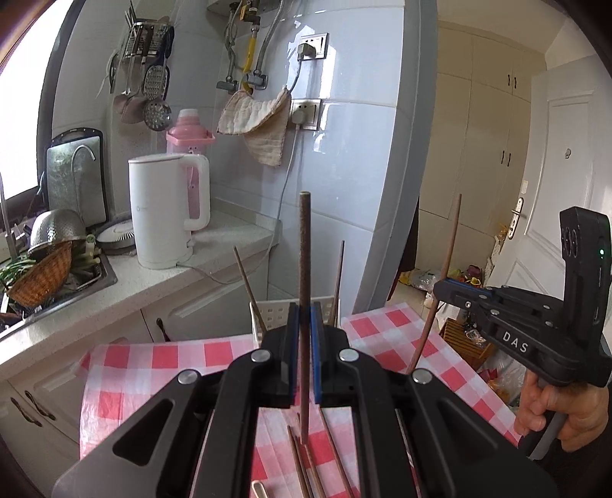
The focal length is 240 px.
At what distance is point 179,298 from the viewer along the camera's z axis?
51.3cm

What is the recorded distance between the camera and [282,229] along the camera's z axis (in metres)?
0.718

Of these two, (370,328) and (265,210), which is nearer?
(370,328)

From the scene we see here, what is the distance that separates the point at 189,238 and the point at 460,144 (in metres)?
2.233

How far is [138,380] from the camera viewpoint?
0.303 metres

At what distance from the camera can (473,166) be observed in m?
1.640

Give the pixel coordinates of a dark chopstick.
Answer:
(305, 268)

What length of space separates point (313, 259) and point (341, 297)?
13.7 cm

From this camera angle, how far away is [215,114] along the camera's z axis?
2.418 ft

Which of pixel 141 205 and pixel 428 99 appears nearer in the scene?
pixel 141 205

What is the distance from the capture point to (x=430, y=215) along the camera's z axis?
2.029 m

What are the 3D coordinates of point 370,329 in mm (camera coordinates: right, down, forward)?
(157, 184, 529)

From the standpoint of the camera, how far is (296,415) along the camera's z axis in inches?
12.50

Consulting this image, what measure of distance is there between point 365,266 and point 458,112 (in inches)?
79.56

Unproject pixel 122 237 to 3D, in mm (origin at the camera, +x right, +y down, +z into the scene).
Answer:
(-485, -40, 493)

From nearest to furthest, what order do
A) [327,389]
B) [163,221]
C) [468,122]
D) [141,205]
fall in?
1. [327,389]
2. [141,205]
3. [163,221]
4. [468,122]

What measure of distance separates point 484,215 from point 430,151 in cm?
78.5

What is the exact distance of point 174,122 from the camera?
0.611 m
